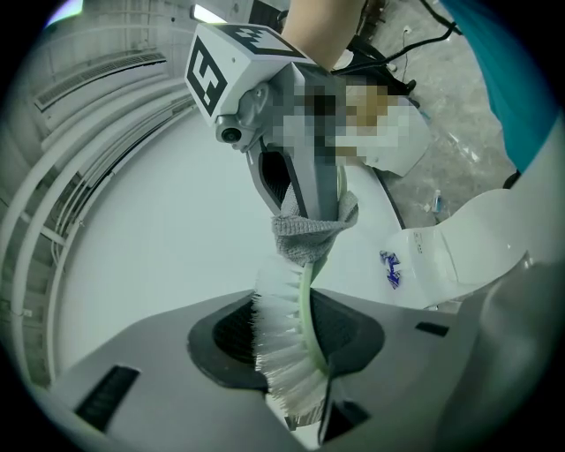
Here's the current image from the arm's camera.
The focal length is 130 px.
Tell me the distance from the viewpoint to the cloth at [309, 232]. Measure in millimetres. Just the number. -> 85
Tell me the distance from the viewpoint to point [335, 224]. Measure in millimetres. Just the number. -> 86
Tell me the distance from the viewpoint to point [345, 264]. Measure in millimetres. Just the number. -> 687
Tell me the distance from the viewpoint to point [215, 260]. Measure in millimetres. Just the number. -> 561
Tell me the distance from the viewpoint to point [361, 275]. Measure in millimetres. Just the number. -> 671
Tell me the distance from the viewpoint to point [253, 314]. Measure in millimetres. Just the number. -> 89
